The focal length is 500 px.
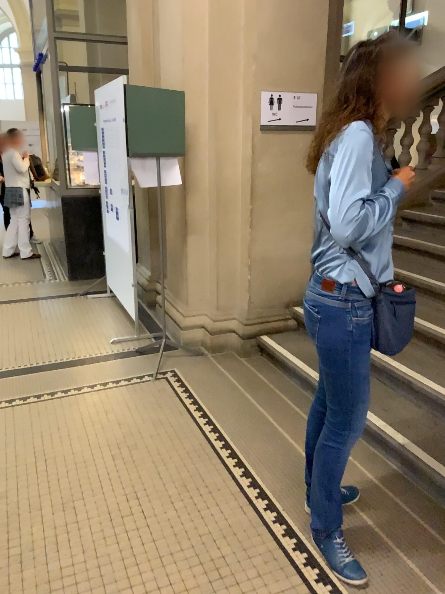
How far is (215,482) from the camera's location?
2.30 meters

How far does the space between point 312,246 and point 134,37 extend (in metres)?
3.09

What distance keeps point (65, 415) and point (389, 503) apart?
1.78 m

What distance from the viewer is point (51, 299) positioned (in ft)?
16.2

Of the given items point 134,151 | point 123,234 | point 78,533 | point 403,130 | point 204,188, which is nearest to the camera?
point 78,533

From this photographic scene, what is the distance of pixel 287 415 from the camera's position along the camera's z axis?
2.86m

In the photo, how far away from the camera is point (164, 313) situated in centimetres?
423

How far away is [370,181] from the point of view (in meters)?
1.48

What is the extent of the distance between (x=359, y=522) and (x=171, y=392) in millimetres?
1427

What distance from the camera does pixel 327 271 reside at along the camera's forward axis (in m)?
1.62

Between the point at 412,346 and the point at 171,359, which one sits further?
the point at 171,359

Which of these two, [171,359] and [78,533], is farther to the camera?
[171,359]

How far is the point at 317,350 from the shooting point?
1.70 meters

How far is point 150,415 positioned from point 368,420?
3.94ft

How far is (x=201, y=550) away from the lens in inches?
75.0

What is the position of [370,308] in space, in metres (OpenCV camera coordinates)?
(0.48, 0.04, 1.63)

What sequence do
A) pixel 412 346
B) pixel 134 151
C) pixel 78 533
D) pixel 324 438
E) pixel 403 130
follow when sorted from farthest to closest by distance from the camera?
pixel 403 130
pixel 134 151
pixel 412 346
pixel 78 533
pixel 324 438

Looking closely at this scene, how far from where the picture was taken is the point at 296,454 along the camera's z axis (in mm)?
2496

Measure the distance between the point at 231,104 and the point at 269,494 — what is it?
244cm

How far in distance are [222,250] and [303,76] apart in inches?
51.0

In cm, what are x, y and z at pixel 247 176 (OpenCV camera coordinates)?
(17, -82, 341)

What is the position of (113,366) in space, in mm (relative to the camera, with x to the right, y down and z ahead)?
(-766, 497, 3459)

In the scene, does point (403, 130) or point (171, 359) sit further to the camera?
point (403, 130)
